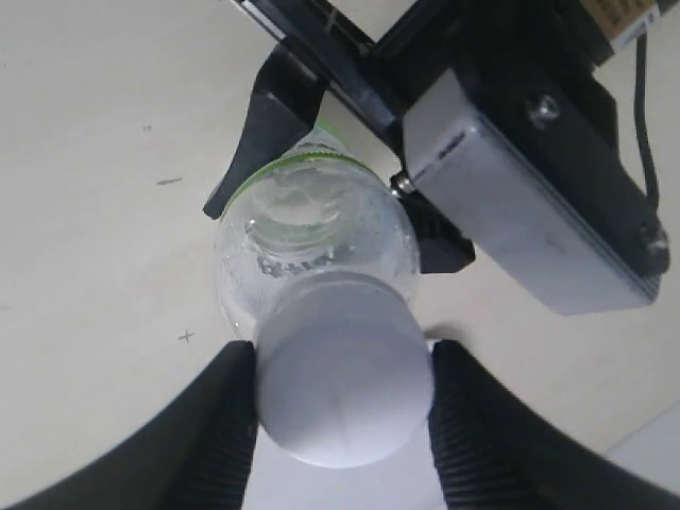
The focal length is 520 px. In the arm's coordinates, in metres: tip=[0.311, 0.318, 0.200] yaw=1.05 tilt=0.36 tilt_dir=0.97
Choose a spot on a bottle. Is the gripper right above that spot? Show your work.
Bottle: pixel (317, 265)
Going straight down, the gripper lands at: (206, 158)
Offset right in the image ≈ 0.003 m
Offset up in the image ≈ 0.017 m, ignoring height (the point only appears below the landing spot because of the viewpoint)
Image right, in the arm's axes = (cos(yaw), sin(yaw)) = (cos(1.05), sin(1.05)) = (0.498, 0.867)
Image up, in the arm's axes = (-sin(yaw), cos(yaw)) = (-0.867, 0.498)
Move = offset right × image right + offset up × image up = 0.003 × (0.498, 0.867) + 0.017 × (-0.867, 0.498) = (-0.013, 0.011) m
Target = tip + move = (0.311, 0.318) + (-0.013, 0.011) = (0.298, 0.329) m
Length of the move = √((-0.013)² + 0.011²) = 0.017 m
Lined up (within 0.02 m)? 0.017 < 0.02, so yes
